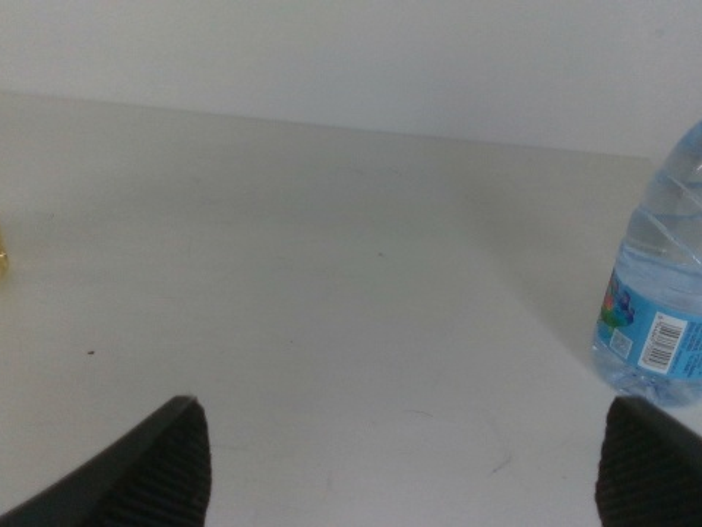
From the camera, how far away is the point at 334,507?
27.8 centimetres

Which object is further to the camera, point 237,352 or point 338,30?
point 338,30

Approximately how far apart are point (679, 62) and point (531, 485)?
434 mm

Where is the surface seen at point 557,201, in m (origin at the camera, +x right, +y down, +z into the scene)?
(0.166, -0.050, 0.527)

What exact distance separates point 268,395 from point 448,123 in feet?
1.214

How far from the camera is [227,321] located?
14.81 inches

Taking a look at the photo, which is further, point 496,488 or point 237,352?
point 237,352

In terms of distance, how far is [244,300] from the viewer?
0.392 meters

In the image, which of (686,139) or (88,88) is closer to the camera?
(686,139)

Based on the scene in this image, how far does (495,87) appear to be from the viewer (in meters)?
0.591

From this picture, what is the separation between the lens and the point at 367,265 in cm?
43.1

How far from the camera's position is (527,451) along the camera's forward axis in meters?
0.308

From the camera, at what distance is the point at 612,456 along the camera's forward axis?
0.112 m

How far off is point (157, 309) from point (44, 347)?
0.060m

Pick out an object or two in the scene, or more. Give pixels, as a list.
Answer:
- small clear bottle (691, 240)

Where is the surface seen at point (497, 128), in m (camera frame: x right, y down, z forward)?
(0.137, -0.126, 0.612)

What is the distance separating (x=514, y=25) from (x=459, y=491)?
0.415 m

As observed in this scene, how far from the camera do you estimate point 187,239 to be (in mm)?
444
